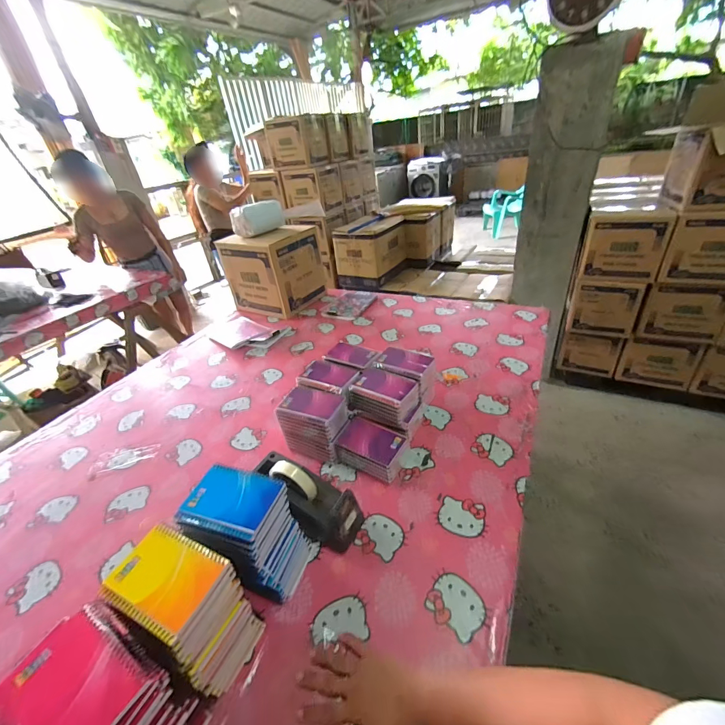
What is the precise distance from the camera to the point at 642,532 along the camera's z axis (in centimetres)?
136.6

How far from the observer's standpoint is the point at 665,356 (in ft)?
5.850

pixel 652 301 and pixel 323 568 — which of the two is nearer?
pixel 323 568

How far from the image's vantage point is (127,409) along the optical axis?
3.337ft

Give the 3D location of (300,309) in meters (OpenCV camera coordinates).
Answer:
(-0.271, -0.230, 1.466)

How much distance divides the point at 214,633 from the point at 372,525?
0.290 m

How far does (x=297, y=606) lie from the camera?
52.7cm

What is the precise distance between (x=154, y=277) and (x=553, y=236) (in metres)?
2.302

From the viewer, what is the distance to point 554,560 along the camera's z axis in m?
1.311

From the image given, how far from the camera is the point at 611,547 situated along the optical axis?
1325 millimetres

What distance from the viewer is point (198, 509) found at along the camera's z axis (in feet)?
1.592

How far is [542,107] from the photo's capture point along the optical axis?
1454mm

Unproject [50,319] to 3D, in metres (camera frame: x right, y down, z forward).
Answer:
(-1.545, -0.212, 1.677)

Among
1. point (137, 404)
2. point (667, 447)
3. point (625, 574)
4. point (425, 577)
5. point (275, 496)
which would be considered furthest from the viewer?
point (667, 447)

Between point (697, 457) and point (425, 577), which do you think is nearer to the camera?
point (425, 577)

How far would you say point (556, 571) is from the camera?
50.79 inches

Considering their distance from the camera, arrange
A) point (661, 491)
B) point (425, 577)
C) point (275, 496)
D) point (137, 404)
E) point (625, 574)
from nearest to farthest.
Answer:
point (275, 496), point (425, 577), point (137, 404), point (625, 574), point (661, 491)

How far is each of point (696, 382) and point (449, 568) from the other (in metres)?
2.011

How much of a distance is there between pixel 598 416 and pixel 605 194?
1437mm

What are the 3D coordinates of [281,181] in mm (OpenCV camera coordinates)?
(-569, -1257, 2373)

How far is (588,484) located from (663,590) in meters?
0.416

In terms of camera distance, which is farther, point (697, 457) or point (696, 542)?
point (697, 457)

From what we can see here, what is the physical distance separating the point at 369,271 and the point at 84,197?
1.757m
